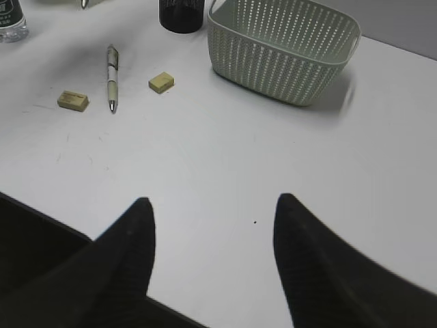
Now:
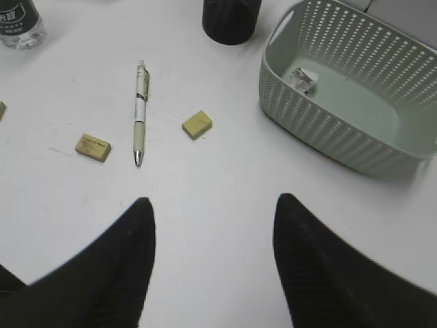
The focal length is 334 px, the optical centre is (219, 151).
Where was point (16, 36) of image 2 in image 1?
[4, 29]
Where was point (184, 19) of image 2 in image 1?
[144, 19]
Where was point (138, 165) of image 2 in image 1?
[113, 111]
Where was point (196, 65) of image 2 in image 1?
[157, 46]
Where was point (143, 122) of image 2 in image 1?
[115, 82]
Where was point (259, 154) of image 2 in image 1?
[216, 100]
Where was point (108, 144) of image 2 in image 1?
[86, 97]
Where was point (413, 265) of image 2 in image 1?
[352, 163]
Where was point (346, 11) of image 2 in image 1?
out of view
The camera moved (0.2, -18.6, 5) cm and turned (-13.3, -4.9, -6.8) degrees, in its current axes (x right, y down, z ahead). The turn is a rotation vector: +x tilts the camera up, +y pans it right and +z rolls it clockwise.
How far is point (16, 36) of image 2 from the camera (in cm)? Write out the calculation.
Same point in image 1: (4, 29)
Lens distortion: small
Without the rotation = (4, 29) rotated by (13.3, 4.9, 6.8) degrees = (40, -86)
Shift in y = -86 − 36 = -122 px
Pixels from centre = -86 − 151 = -237 px
Depth = (focal length × move down − pixels from centre × move ahead) / shift = (334 × (-18.6) − (-237) × 5) / (-122) = (-6212.4 − (-1185)) / (-122) = -5027.4 / (-122) = 41.2 cm
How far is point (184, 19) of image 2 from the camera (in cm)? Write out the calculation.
Same point in image 1: (144, 19)
Lens distortion: small
Without the rotation = (144, 19) rotated by (13.3, 4.9, 6.8) degrees = (188, -86)
Shift in y = -86 − 19 = -105 px
Pixels from centre = -86 − 151 = -237 px
Depth = (focal length × move down − pixels from centre × move ahead) / shift = (334 × (-18.6) − (-237) × 5) / (-105) = (-6212.4 − (-1185)) / (-105) = -5027.4 / (-105) = 47.9 cm
